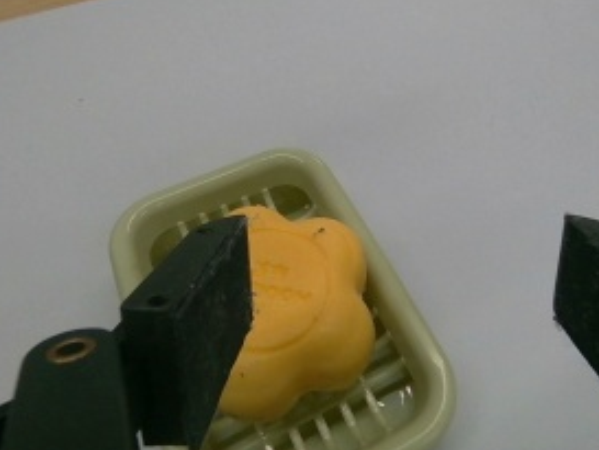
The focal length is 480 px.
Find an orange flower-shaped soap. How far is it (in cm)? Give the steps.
Location: (308, 315)
Edge pixels: (296, 400), (307, 218)
Size in pixels = √((307 - 296)² + (400 - 218)²) = 182 px
Physical size ≈ 5.5 cm
Distance = focal length × physical size / size in pixels = 480 × 5.5 / 182 = 14.5 cm
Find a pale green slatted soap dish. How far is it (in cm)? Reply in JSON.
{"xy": [411, 321], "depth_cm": 15.1}
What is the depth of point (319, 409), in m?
0.15
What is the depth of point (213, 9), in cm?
29.2
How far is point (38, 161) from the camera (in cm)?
22.3
